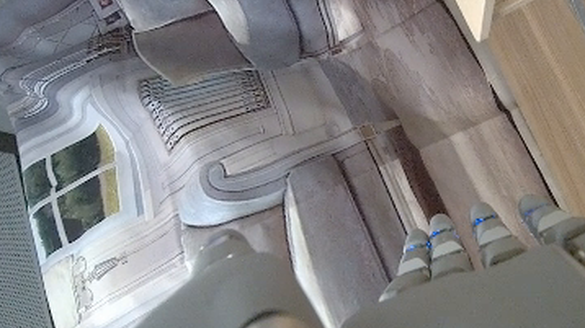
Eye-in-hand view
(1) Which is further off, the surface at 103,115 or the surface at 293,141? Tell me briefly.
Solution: The surface at 103,115 is the more distant one.
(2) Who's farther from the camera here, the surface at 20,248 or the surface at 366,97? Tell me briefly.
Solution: The surface at 20,248, it's more distant.
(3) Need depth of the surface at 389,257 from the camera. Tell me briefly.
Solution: 48.5 cm from the camera.
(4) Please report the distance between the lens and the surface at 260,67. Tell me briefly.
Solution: About 68.1 cm from the camera.
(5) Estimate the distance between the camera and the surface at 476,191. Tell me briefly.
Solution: Maybe 49.0 cm.
